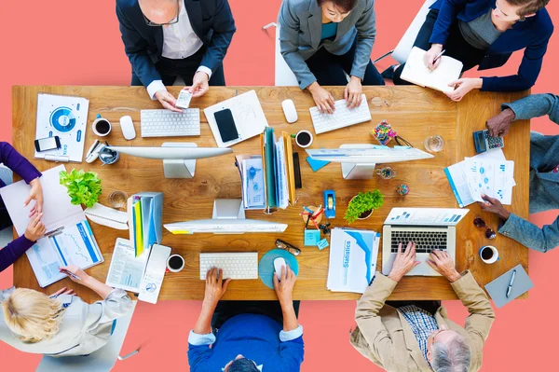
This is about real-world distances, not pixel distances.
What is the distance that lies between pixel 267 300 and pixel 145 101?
4.06 feet

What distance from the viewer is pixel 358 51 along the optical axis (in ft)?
6.89

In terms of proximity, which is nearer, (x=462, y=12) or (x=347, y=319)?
(x=462, y=12)

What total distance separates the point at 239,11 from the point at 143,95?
48.6 inches

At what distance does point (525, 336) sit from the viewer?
2.75 metres

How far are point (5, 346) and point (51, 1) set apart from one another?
240cm

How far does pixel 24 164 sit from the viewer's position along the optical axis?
1923 mm

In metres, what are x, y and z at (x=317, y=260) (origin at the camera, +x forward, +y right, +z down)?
(1.98, 0.19, 0.37)

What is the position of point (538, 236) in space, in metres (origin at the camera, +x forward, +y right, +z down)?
(1.95, 1.28, 0.25)

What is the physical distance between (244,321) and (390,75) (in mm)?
1744

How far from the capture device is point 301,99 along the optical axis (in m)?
2.00

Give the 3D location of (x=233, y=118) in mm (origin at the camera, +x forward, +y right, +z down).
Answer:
(1979, -230, -334)

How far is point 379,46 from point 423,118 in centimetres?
110

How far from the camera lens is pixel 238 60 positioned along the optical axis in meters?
2.83

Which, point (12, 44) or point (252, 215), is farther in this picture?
point (12, 44)

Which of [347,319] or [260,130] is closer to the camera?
[260,130]

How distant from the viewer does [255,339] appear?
6.34ft

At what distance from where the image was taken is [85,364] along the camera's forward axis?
6.81ft

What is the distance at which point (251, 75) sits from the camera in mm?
2840

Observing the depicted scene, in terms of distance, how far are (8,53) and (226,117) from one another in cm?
186

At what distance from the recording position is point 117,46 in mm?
2777
